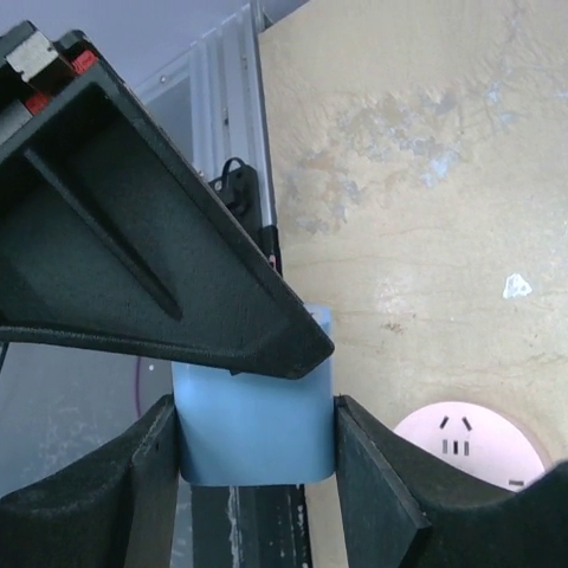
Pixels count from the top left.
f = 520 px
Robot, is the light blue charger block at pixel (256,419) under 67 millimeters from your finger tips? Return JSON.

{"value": true}

